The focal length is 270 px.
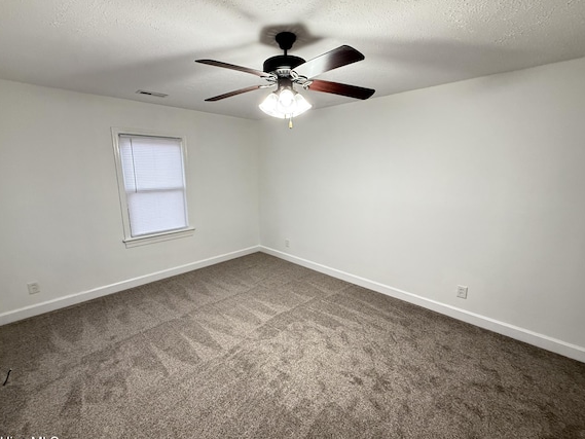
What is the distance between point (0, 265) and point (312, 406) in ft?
10.2

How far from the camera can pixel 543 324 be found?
2354 millimetres

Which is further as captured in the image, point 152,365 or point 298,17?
point 152,365

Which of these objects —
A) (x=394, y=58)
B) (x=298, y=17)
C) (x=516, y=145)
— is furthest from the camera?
(x=516, y=145)

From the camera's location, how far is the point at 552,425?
1657 millimetres

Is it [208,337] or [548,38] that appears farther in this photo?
[208,337]

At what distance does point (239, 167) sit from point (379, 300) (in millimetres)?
2854

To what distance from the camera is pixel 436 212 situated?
2793mm

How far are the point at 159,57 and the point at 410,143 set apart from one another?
243cm

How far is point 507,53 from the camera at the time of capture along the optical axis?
188 cm

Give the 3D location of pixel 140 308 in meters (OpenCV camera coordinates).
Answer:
(-1.67, 0.98, 2.84)

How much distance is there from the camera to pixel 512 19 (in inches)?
56.1

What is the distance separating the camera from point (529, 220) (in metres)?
2.31

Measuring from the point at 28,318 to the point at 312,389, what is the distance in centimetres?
293

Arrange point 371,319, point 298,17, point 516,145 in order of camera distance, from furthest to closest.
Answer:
point 371,319, point 516,145, point 298,17

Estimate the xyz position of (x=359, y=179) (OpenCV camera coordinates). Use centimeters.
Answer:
(82, -50, 332)

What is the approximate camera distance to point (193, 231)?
3.87m

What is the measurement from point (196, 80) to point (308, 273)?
2766 mm

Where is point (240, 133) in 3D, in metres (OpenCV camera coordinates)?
(-0.85, -1.38, 4.20)

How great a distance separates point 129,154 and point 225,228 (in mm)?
1726

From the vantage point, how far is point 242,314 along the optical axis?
2.79 metres

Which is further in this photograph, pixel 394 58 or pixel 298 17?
pixel 394 58

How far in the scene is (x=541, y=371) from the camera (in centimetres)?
208
